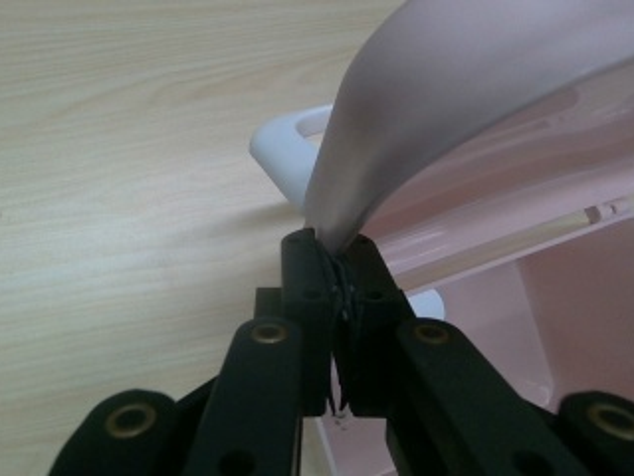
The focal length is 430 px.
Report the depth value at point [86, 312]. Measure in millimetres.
It's roughly 288 millimetres from the lens.
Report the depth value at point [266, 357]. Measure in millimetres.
It's roughly 66 millimetres from the lens.
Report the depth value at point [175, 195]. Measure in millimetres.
It's roughly 309 millimetres from the lens.
